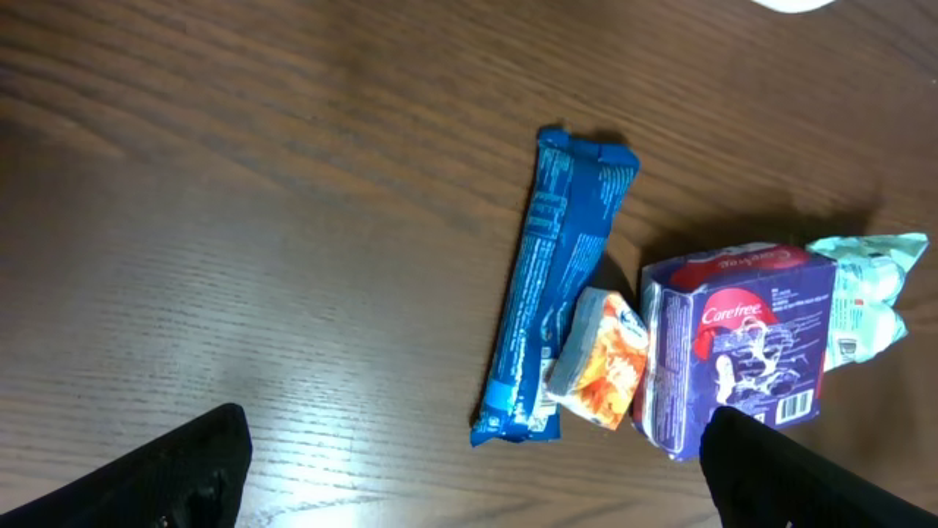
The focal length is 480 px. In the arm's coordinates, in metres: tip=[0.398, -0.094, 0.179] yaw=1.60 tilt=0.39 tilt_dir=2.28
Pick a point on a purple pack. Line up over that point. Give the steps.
Purple pack: at (740, 345)
Where the gripper would land: (369, 258)
Offset right in the image ≈ 0.212 m
Offset up in the image ≈ -0.052 m
Image right, in the arm's axes = (cos(yaw), sin(yaw)) = (cos(1.60), sin(1.60)) = (-0.029, 1.000)
Image up, in the arm's axes = (-sin(yaw), cos(yaw)) = (-1.000, -0.029)
Move = offset right * image right + offset up * image up = 0.212 * (-0.029, 1.000) + (-0.052) * (-1.000, -0.029) = (0.046, 0.214) m
Goal = tip + move = (0.398, -0.094) + (0.046, 0.214) = (0.444, 0.120) m
Length of the move = sqrt(0.046^2 + 0.214^2) = 0.219 m
Lined up before the move (within 0.02 m)? 0.219 >= 0.02, so no
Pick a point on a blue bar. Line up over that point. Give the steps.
Blue bar: at (557, 286)
Where the gripper would land: (369, 258)
Offset right in the image ≈ 0.105 m
Offset up in the image ≈ -0.017 m
Image right, in the arm's axes = (cos(yaw), sin(yaw)) = (cos(1.60), sin(1.60)) = (-0.029, 1.000)
Image up, in the arm's axes = (-sin(yaw), cos(yaw)) = (-1.000, -0.029)
Move = offset right * image right + offset up * image up = 0.105 * (-0.029, 1.000) + (-0.017) * (-1.000, -0.029) = (0.014, 0.105) m
Goal = tip + move = (0.398, -0.094) + (0.014, 0.105) = (0.412, 0.011) m
Length of the move = sqrt(0.014^2 + 0.105^2) = 0.106 m
Lined up before the move (within 0.02 m)? 0.106 >= 0.02, so no
